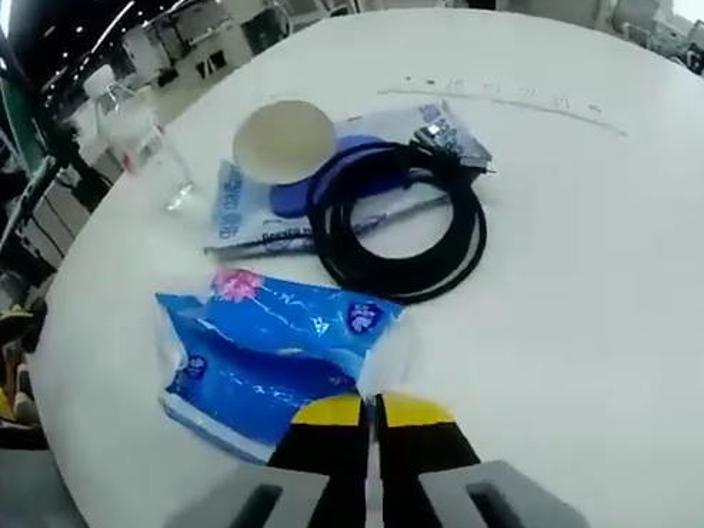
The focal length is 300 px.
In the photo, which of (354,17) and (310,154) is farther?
(354,17)

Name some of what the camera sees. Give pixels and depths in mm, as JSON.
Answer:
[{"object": "white round table", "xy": [623, 256], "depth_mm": 137}, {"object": "blue tissue pack", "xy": [266, 363], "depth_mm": 132}, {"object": "flat blue-and-white packet", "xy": [252, 206], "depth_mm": 231}]

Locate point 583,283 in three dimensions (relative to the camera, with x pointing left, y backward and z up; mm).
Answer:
(-134, -139, -11)

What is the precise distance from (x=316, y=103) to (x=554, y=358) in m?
0.35

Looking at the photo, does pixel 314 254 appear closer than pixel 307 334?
No

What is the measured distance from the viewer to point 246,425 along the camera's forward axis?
129 mm

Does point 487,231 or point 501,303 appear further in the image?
point 487,231

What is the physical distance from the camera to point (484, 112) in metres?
0.25

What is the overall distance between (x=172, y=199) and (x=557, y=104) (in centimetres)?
42.8

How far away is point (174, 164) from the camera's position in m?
0.26

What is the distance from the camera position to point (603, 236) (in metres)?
0.15

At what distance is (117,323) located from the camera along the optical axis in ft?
0.73

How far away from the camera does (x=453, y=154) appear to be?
0.18 meters

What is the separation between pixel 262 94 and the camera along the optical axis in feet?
1.33

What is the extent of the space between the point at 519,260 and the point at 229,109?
466 mm

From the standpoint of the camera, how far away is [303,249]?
0.664ft

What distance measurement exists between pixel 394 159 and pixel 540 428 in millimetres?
185

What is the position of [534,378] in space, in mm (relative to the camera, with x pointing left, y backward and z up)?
(-90, -122, -57)
